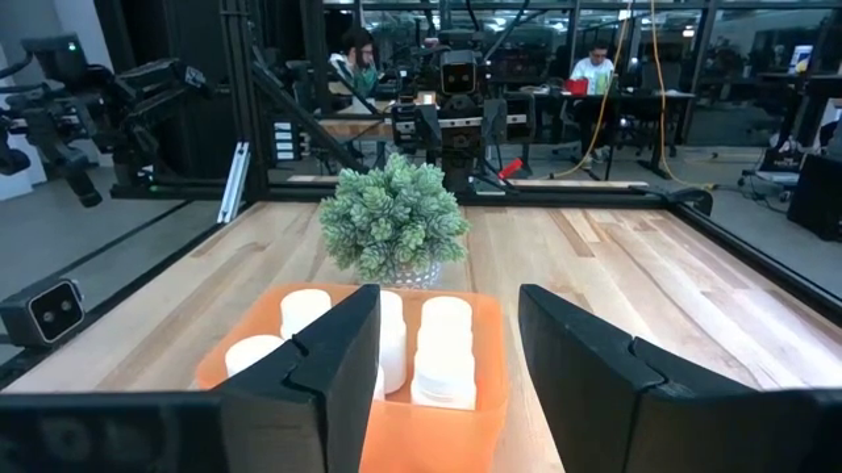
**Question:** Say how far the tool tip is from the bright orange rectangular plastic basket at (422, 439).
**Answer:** That's about 15.4cm.

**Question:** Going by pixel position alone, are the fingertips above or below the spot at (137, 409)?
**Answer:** The fingertips appear above the spot at (137, 409) in the picture.

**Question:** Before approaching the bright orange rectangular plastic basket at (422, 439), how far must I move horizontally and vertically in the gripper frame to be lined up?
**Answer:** The gripper should go 0.8cm to the left and 13.0cm down.

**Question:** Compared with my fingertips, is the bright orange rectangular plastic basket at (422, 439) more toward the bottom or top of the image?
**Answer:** The bright orange rectangular plastic basket at (422, 439) is nearer the bottom of the image than the fingertips.

